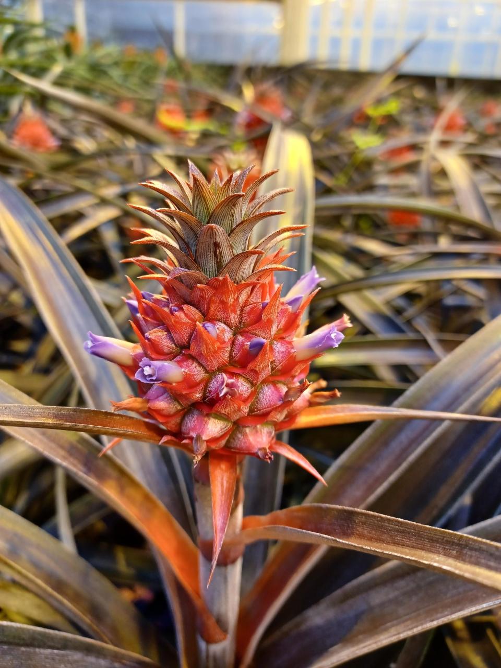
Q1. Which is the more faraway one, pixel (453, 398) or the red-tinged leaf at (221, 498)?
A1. Pixel (453, 398) sits farther back.

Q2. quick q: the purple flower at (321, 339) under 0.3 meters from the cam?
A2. yep

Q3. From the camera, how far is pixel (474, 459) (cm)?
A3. About 24.4 centimeters from the camera.

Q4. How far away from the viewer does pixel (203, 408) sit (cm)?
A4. Somewhere near 18.5 centimeters.

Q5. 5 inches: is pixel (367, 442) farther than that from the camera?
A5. yep

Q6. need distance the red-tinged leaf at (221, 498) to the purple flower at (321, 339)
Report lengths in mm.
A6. About 56 millimeters apart.

